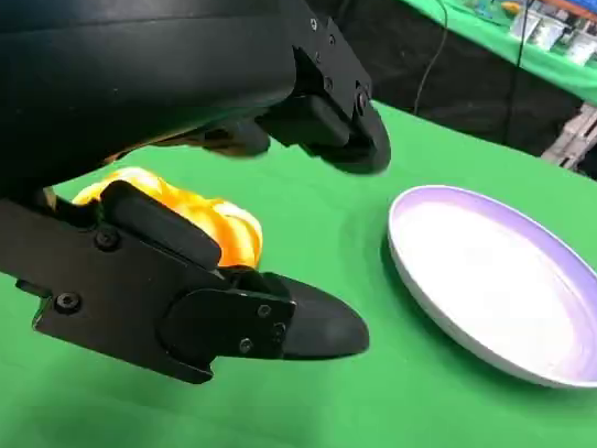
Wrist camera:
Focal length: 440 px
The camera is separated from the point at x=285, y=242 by 12 in.
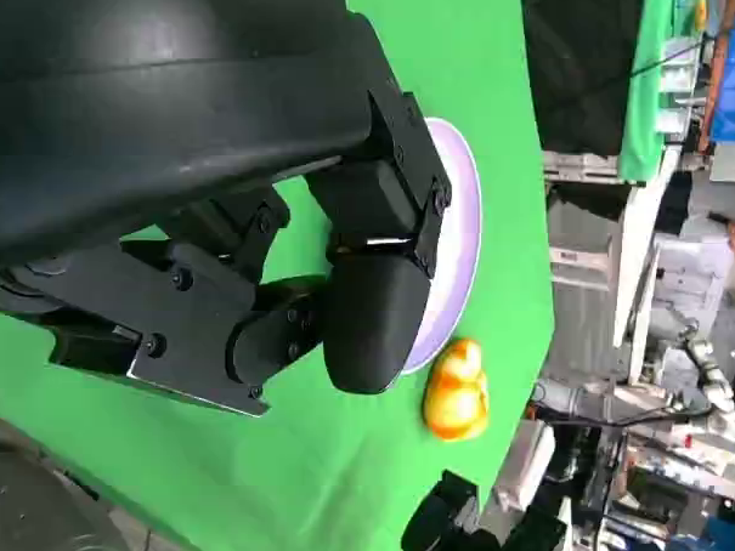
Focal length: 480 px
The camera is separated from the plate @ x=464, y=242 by 17 in.
